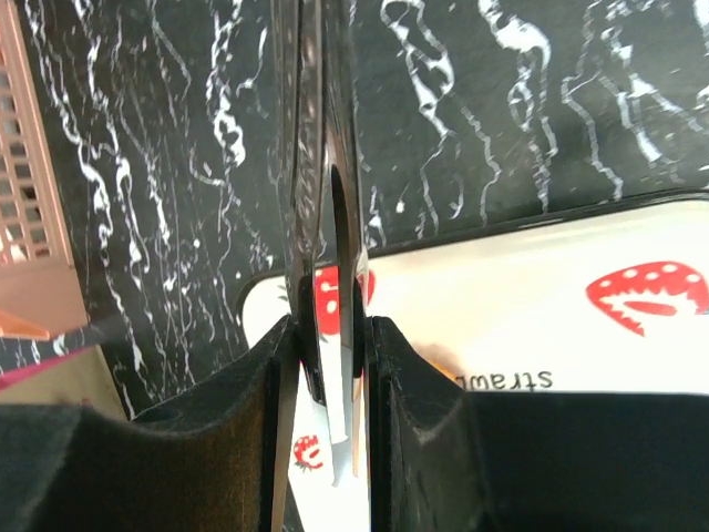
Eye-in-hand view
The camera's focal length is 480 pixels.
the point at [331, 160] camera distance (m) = 0.123
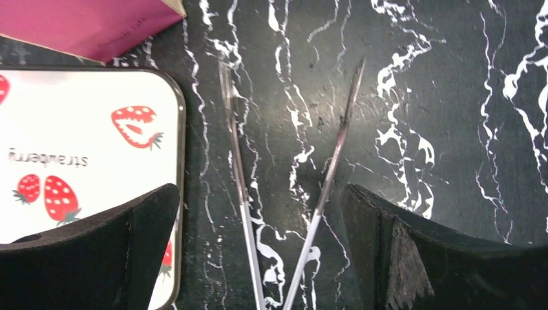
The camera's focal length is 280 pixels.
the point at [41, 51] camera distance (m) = 0.319
